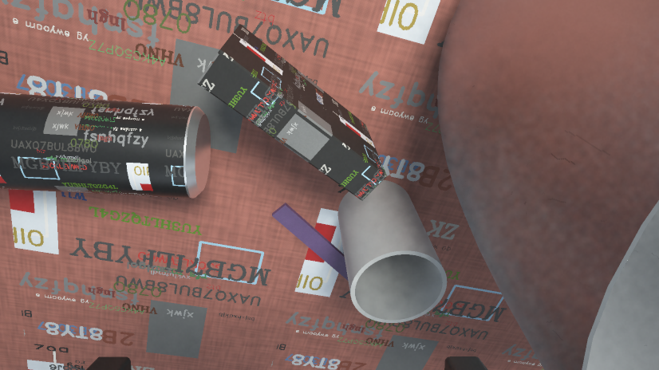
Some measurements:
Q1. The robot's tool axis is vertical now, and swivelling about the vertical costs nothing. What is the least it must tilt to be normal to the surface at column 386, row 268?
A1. 90 deg

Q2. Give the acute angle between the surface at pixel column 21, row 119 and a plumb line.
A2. 38 deg

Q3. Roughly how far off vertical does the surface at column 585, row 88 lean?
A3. 2 deg

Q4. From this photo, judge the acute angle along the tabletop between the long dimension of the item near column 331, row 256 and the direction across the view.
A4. 49 deg

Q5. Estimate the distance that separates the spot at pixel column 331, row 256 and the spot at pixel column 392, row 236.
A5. 4 in

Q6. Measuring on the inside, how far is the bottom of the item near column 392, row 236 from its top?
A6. 3 in

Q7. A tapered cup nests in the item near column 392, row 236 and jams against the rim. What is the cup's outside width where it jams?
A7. 2 in

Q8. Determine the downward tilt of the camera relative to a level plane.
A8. 60 deg

